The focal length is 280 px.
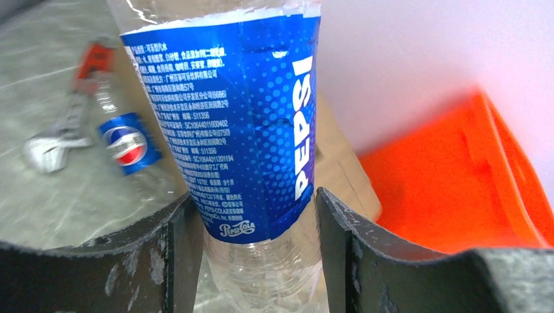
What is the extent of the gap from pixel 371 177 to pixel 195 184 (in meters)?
0.56

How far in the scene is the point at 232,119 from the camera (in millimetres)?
85

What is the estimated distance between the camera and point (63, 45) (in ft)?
1.39

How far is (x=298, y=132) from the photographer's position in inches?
3.77

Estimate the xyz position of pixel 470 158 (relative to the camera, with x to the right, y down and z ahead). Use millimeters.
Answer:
(310, 0, 447)

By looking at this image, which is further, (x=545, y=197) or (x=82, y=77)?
(x=545, y=197)

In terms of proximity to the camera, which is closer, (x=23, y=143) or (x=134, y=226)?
(x=134, y=226)

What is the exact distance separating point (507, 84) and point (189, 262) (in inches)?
25.52

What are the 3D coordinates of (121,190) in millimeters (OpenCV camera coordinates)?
(-224, 47, 406)

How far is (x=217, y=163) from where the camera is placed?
0.09m

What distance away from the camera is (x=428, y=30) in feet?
1.56

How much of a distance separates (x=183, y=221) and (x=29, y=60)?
1.483ft

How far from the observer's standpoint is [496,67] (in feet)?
1.65

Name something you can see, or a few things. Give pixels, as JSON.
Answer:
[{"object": "clear blue-labelled plastic bottle", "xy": [228, 98]}]

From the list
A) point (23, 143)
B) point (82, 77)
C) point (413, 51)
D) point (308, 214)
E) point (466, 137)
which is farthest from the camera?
point (413, 51)

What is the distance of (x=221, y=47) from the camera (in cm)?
7.7

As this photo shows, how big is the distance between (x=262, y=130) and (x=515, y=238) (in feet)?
1.42

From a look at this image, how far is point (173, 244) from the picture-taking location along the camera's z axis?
0.289 feet
